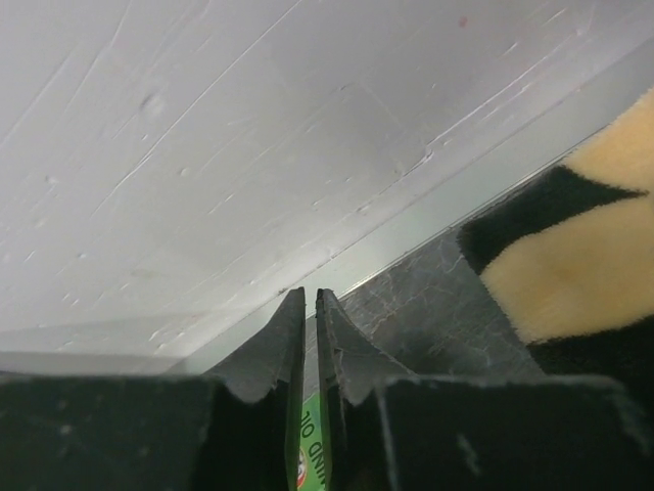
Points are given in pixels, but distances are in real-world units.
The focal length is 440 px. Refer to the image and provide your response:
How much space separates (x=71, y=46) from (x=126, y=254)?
0.088 m

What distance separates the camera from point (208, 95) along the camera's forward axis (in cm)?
13.5

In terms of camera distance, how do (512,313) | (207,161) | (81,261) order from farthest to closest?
(81,261) > (207,161) > (512,313)

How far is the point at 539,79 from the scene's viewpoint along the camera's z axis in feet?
0.533

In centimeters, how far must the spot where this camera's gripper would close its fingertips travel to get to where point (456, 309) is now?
5.1

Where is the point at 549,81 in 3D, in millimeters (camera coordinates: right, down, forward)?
(81, -60, 163)

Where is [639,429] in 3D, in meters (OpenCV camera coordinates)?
(0.023, 0.013, 0.032)

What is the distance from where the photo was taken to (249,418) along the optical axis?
45mm

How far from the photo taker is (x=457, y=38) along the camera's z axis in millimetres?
142

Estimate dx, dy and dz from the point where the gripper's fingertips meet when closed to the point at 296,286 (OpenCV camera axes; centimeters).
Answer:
(-0.9, 0.3, 6.6)

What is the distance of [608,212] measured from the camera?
0.427ft

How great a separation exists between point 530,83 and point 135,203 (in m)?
0.151

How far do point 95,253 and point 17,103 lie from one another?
0.069 metres

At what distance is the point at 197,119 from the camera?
5.51 inches

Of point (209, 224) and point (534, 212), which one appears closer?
point (534, 212)

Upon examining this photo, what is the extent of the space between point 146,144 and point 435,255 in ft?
0.358

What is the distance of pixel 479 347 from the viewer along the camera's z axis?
145mm

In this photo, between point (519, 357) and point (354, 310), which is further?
point (354, 310)

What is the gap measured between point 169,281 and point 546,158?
0.163 metres

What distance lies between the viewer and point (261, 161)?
0.160 metres

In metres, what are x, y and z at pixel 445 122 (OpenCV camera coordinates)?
(0.045, -0.047, 0.169)

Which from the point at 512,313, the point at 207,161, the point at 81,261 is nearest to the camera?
the point at 512,313

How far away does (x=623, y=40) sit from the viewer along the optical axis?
155 millimetres

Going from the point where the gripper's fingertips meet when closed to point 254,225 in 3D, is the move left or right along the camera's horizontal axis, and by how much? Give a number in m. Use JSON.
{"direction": "left", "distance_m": 0.025}

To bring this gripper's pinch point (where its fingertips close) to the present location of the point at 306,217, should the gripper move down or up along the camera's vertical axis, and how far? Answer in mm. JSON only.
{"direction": "up", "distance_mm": 29}

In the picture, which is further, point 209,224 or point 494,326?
point 209,224

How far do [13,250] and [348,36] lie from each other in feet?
0.468
